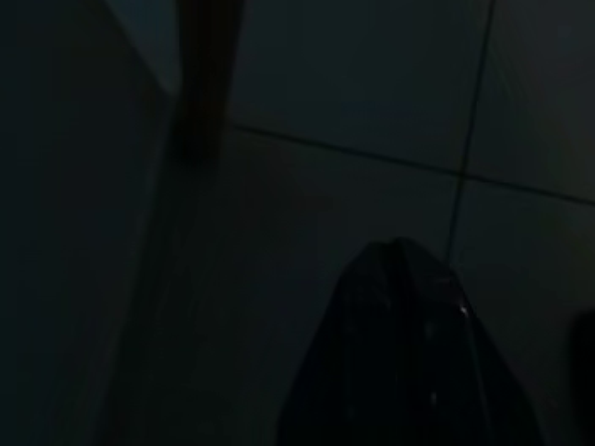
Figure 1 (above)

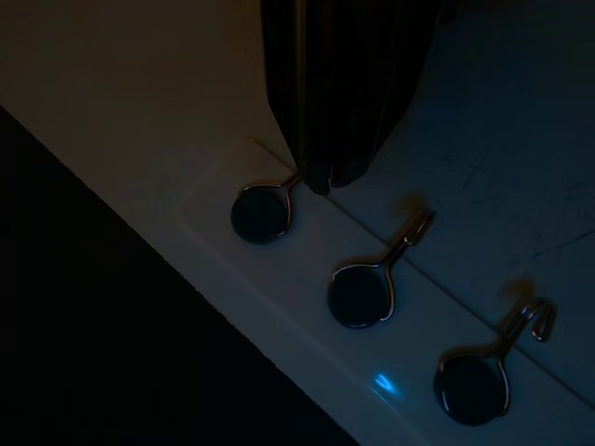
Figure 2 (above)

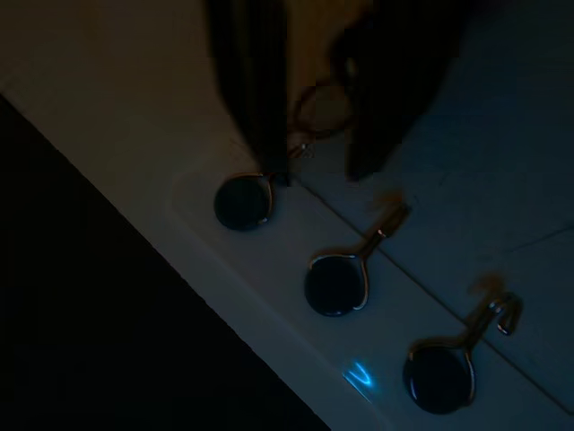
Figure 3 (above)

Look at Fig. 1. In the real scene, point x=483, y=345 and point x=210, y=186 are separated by 58.9 cm, point to point.
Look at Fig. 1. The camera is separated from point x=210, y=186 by 65.8 cm.
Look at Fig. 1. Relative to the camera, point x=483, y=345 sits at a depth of 8.0 cm.
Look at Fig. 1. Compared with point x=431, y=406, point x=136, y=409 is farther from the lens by 55.7 cm.
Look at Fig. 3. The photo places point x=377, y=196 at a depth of 12.6 cm.
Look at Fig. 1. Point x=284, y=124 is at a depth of 66.7 cm.
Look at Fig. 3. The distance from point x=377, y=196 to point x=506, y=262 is 4.8 cm.
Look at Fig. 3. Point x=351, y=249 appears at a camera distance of 12.9 cm.
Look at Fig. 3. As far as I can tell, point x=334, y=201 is 13.0 cm from the camera.
